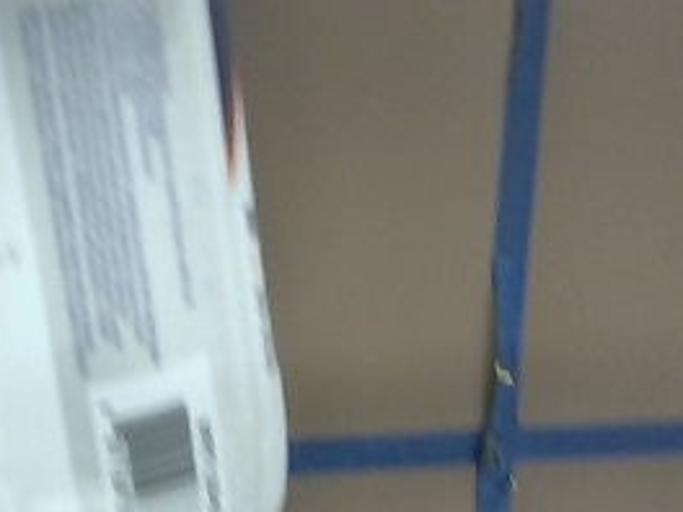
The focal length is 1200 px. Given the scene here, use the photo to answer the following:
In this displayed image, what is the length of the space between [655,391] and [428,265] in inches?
3.07

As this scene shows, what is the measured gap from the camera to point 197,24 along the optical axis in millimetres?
200

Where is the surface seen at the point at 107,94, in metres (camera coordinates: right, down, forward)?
(-0.038, -0.026, 0.190)

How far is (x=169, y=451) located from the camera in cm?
20.8

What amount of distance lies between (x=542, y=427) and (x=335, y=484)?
5.8 centimetres

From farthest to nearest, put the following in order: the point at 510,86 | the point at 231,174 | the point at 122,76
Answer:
the point at 510,86
the point at 231,174
the point at 122,76

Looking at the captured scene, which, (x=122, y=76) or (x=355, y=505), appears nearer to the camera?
(x=122, y=76)

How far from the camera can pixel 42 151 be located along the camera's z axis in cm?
18.9

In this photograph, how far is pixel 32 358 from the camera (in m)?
0.197

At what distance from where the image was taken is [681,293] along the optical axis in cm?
33.1

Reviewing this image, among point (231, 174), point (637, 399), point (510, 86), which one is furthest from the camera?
point (637, 399)

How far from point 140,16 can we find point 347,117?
0.332 feet

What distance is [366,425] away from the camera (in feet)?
1.004

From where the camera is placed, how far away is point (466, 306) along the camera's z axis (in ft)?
1.013

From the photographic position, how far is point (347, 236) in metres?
0.292

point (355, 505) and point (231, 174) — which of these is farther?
point (355, 505)

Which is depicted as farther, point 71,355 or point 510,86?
point 510,86

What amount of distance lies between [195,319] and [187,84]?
4.0 centimetres

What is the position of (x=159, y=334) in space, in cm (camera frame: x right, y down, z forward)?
(-3.1, 1.3, 20.3)

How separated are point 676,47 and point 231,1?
0.118 metres

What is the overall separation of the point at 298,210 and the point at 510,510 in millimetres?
103

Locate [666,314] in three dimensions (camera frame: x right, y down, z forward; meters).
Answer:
(0.084, 0.015, 0.331)

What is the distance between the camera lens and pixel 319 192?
11.31 inches
